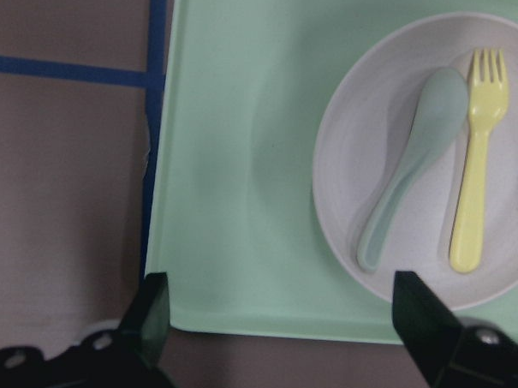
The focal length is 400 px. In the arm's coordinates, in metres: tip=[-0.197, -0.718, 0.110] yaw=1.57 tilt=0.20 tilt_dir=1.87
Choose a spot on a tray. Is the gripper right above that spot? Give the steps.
Tray: pixel (228, 154)
Going straight down, the gripper lands at: (240, 222)
Gap right in the picture ~ -0.007 m
Gap up in the picture ~ 0.046 m
Picture right, in the arm's axes = (cos(yaw), sin(yaw)) = (cos(1.57), sin(1.57)) = (0.001, 1.000)
Picture up, in the arm's axes = (-sin(yaw), cos(yaw)) = (-1.000, 0.001)
Move = gap right * picture right + gap up * picture up = -0.007 * (0.001, 1.000) + 0.046 * (-1.000, 0.001) = (-0.046, -0.007) m
Target = tip + move = (-0.197, -0.718) + (-0.046, -0.007) = (-0.243, -0.725) m
Length of the move = sqrt((-0.046)**2 + (-0.007)**2) = 0.047 m
Lined up (within 0.02 m)? 0.047 >= 0.02, so no
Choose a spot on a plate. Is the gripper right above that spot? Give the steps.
Plate: pixel (347, 180)
Going straight down, the gripper lands at: (240, 222)
Gap right in the picture ~ 0.070 m
Gap up in the picture ~ 0.027 m
Picture right, in the arm's axes = (cos(yaw), sin(yaw)) = (cos(1.57), sin(1.57)) = (0.001, 1.000)
Picture up, in the arm's axes = (-sin(yaw), cos(yaw)) = (-1.000, 0.001)
Move = gap right * picture right + gap up * picture up = 0.070 * (0.001, 1.000) + 0.027 * (-1.000, 0.001) = (-0.027, 0.070) m
Target = tip + move = (-0.197, -0.718) + (-0.027, 0.070) = (-0.224, -0.648) m
Length of the move = sqrt((-0.027)**2 + 0.070**2) = 0.075 m
Lined up (within 0.02 m)? 0.075 >= 0.02, so no
